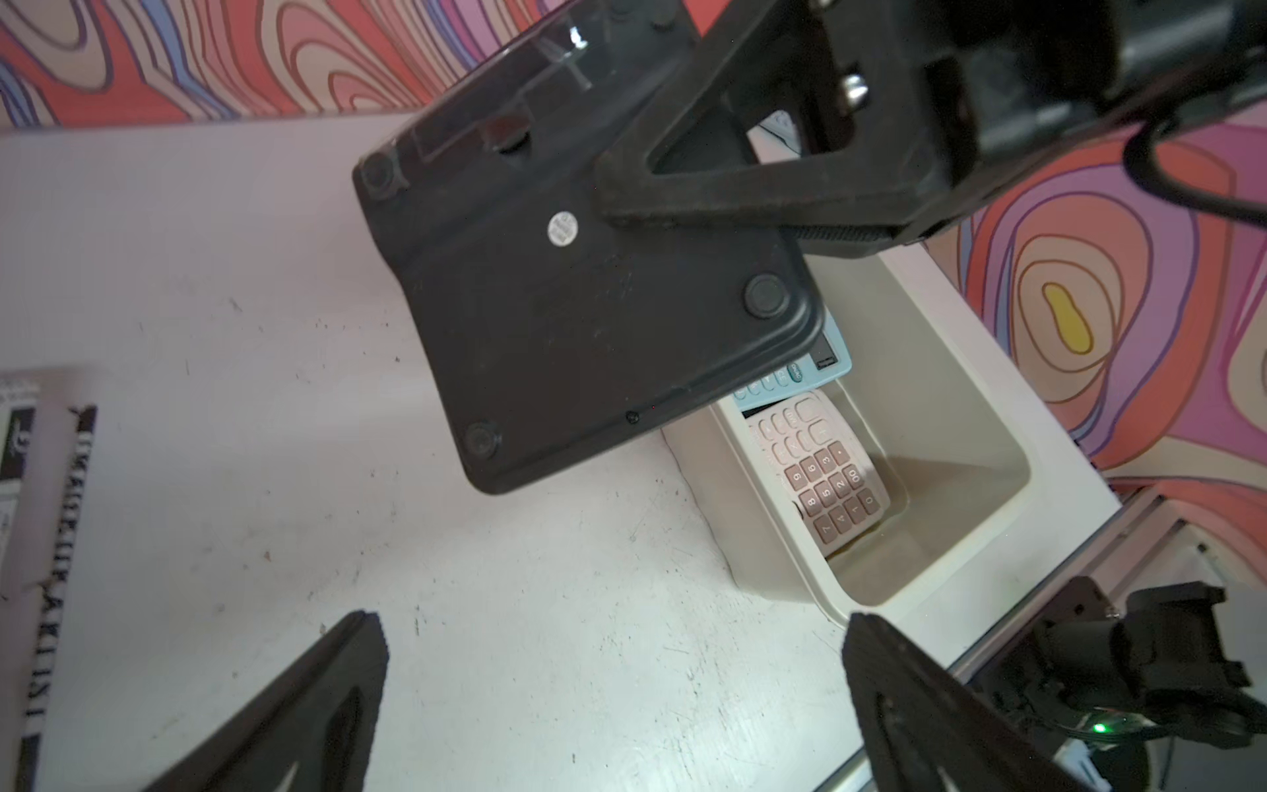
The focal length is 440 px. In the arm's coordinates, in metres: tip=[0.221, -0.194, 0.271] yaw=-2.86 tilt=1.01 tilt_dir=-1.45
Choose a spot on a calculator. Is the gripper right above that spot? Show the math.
Calculator: pixel (825, 364)
Spot straight below the gripper: (545, 653)
Gap right in the picture ≈ 0.213 m
Gap up in the picture ≈ 0.204 m
Picture right, in the arm's axes = (cos(yaw), sin(yaw)) = (cos(-2.86), sin(-2.86)) = (-0.961, -0.278)
Picture up, in the arm's axes = (-sin(yaw), cos(yaw)) = (0.278, -0.961)
Move = gap right · picture right + gap up · picture up = 0.213 · (-0.961, -0.278) + 0.204 · (0.278, -0.961) = (-0.148, -0.255) m
Target = tip + move = (0.221, -0.194) + (-0.148, -0.255) = (0.073, -0.449) m
Distance to move = √((-0.148)² + (-0.255)²) = 0.295 m
Lined up (within 0.02 m)? 0.295 ≥ 0.02, so no
